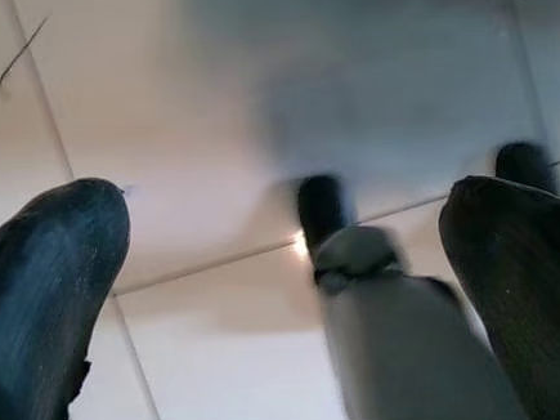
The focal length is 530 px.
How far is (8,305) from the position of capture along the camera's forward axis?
61 millimetres

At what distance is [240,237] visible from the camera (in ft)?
2.086

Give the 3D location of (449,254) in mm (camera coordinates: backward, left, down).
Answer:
(-106, -33, 9)

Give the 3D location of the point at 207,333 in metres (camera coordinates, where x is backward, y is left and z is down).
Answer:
(-0.659, 0.091, 0.153)

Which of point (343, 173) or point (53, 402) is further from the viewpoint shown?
point (343, 173)

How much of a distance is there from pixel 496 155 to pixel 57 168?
0.532 metres

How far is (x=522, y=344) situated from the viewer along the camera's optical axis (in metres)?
0.083

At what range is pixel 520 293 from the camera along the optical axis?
3.22 inches

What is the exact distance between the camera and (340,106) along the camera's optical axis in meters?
0.638

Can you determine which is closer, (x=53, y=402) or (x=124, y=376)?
(x=53, y=402)

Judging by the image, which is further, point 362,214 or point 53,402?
point 362,214

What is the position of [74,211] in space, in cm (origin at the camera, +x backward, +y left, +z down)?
(-7.9, 3.2, 0.0)

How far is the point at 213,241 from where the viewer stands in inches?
24.95

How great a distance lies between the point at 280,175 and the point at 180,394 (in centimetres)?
30.4

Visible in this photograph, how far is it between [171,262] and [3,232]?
0.574 meters

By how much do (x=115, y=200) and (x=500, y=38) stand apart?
643 millimetres

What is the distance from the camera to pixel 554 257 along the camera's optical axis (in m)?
0.074

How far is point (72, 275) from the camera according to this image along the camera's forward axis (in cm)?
7.5

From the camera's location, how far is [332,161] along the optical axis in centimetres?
63.5

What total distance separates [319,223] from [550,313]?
544mm
